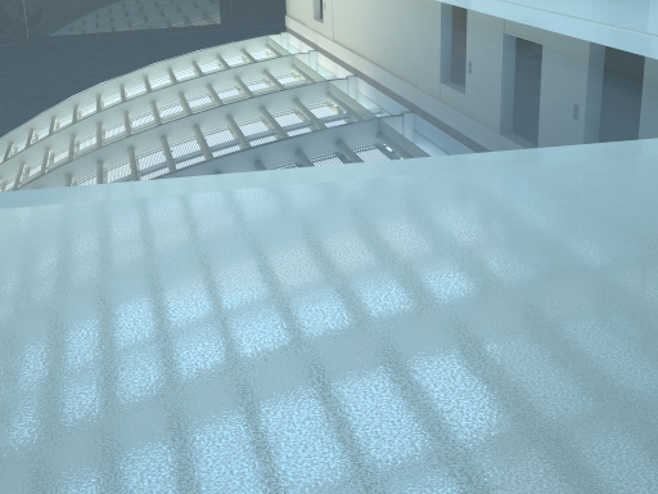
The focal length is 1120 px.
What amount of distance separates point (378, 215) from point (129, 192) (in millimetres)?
1527

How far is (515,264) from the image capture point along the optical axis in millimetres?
4604

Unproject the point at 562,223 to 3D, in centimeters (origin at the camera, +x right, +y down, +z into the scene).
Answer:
(103, -10, 516)

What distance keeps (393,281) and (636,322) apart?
948 millimetres

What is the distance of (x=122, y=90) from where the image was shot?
384 inches

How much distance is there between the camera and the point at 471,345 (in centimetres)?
378

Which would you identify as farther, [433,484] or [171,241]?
[171,241]

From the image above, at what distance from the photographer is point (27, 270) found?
15.5ft

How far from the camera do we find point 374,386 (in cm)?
347

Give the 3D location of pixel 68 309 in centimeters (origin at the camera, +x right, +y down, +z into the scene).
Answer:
(-100, 24, 423)

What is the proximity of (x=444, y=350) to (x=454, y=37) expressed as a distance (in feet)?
29.0

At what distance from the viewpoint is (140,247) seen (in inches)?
197

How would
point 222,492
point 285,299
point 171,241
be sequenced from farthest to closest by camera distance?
point 171,241 > point 285,299 > point 222,492

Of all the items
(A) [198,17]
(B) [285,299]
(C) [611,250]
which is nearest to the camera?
(B) [285,299]

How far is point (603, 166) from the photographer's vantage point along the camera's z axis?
20.2 ft

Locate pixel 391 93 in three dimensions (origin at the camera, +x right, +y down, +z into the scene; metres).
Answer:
(0.47, -1.18, 9.00)

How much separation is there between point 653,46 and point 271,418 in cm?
836

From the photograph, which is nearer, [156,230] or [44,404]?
[44,404]

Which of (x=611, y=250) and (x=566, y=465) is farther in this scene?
(x=611, y=250)

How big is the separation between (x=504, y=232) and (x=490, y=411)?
6.13 ft

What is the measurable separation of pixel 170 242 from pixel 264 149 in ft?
7.16

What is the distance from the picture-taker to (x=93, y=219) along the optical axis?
550cm

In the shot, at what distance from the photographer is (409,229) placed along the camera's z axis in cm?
514
